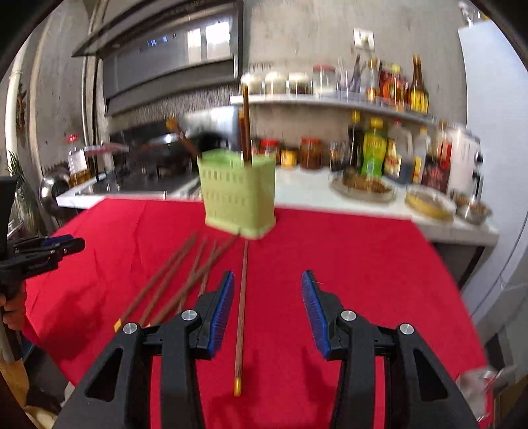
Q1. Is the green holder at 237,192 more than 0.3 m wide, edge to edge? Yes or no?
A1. No

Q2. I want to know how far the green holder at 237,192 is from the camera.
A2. Estimated at 0.345 m.

